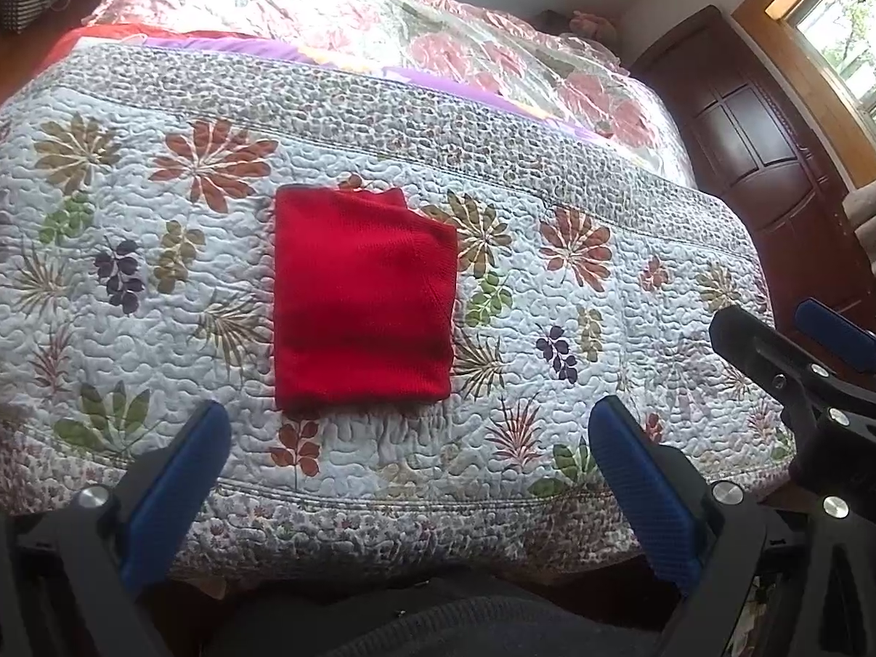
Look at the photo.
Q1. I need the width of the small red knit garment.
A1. 0.227 meters

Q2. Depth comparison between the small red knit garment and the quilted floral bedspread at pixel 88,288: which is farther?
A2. the small red knit garment

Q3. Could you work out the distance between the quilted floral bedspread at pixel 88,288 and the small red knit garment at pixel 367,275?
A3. 0.342 meters

